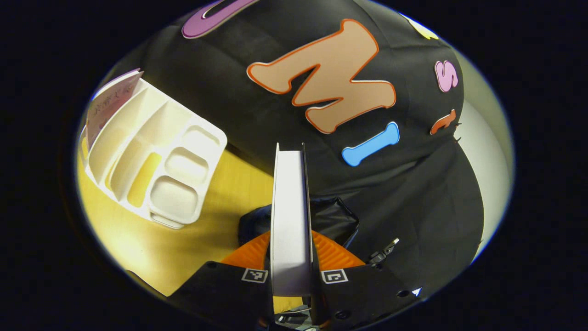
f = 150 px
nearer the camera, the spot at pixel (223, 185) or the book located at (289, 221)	book located at (289, 221)
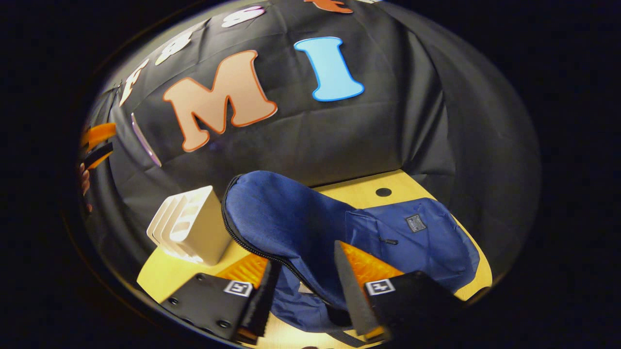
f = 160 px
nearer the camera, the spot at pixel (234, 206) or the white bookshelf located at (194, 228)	spot at pixel (234, 206)
